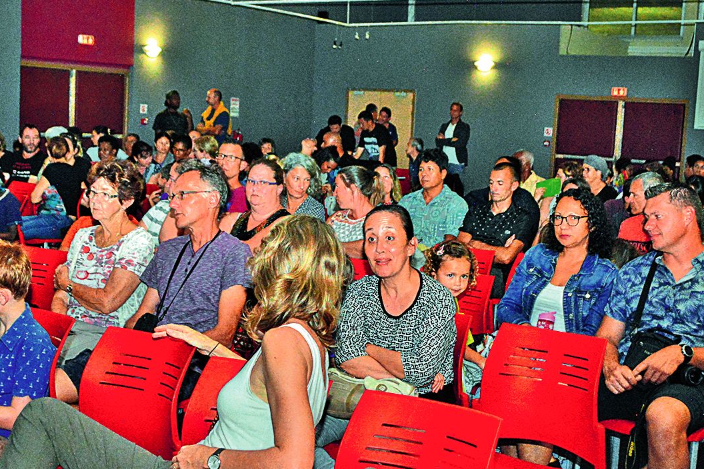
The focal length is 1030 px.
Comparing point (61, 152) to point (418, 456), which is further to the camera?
point (61, 152)

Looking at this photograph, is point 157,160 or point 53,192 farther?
point 157,160

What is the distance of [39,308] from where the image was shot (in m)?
4.64

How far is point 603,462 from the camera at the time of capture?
11.3 ft

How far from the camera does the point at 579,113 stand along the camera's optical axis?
17988mm

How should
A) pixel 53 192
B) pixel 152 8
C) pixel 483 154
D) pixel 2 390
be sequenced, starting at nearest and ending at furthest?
pixel 2 390 < pixel 53 192 < pixel 152 8 < pixel 483 154

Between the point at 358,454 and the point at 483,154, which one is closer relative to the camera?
the point at 358,454

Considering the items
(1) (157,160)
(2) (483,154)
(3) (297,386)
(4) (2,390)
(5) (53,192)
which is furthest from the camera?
(2) (483,154)

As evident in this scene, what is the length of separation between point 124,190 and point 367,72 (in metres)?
15.2

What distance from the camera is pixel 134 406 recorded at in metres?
3.23

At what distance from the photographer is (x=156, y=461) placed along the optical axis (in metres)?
2.73

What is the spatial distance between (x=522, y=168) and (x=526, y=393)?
5.58m

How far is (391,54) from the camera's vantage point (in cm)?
1939

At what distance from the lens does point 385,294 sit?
395 cm

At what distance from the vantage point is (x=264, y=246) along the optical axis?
2775 mm

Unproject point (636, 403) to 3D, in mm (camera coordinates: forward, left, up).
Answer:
(3987, -1093, -652)

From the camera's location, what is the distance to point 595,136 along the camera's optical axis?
17918 mm

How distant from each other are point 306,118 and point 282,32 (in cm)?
182

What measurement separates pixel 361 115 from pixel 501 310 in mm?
8991

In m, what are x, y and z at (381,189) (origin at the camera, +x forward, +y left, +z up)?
(7.20, -0.20, 0.31)

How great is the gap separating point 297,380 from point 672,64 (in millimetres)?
15982

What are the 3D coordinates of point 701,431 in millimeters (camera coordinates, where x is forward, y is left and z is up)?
(3970, -1335, -756)

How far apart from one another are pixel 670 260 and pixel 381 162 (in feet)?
28.7
